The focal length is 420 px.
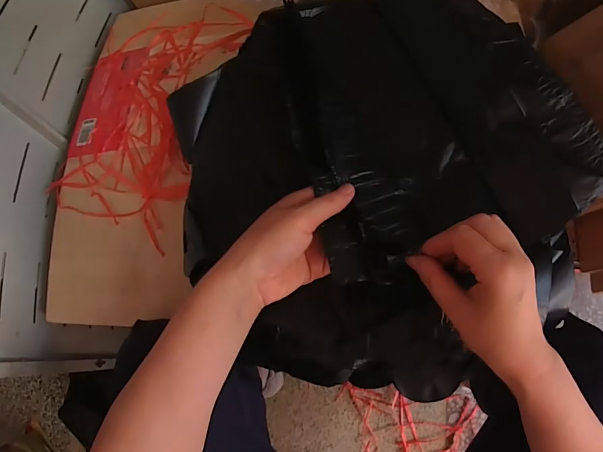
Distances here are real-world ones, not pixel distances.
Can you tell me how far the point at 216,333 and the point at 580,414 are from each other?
0.949 feet

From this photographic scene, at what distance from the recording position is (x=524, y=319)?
0.25 meters

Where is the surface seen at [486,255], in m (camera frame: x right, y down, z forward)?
(0.122, 0.018, 0.257)

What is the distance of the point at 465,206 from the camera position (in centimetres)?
36.9

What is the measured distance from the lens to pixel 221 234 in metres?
0.39

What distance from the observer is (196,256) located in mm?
402

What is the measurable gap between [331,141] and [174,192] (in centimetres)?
23.6

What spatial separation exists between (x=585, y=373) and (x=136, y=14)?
2.775 feet

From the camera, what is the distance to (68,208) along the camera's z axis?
533 millimetres

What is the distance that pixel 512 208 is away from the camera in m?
0.36

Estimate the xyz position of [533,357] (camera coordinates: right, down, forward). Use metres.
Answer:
(0.160, 0.090, 0.248)

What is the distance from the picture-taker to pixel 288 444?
767 millimetres

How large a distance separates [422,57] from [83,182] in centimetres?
45.8

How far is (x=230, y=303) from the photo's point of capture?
1.014ft

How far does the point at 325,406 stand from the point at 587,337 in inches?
21.32

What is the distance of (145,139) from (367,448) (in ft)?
2.24

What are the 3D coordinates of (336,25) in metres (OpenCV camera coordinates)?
(0.028, -0.224, 0.426)

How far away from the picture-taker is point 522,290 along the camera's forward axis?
0.810ft
